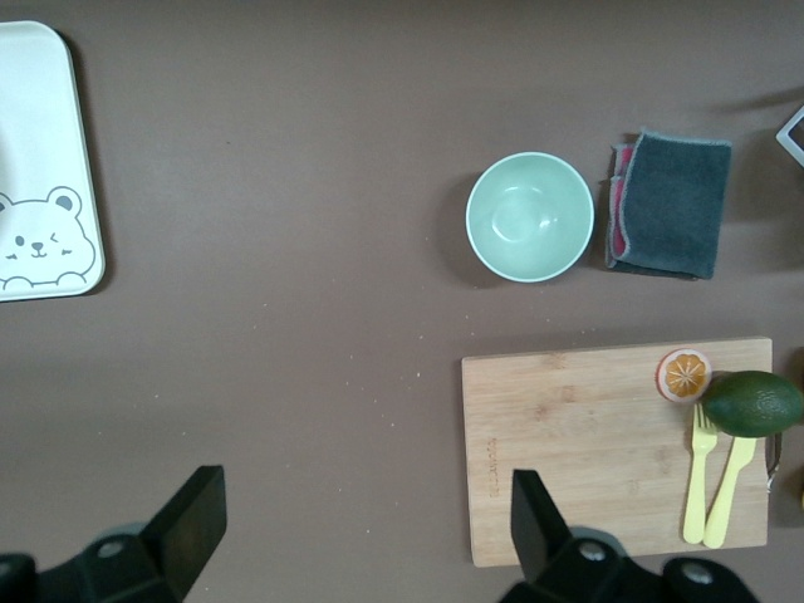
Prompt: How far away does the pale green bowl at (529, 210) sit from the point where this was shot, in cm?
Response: The camera is 49.2cm from the pale green bowl at (529, 210).

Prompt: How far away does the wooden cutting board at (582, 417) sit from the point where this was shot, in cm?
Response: The camera is 51.9cm from the wooden cutting board at (582, 417).

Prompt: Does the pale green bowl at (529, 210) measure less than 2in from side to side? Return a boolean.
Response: false

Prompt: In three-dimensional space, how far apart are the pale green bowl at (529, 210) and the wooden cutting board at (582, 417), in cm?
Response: That's roughly 22.8cm.

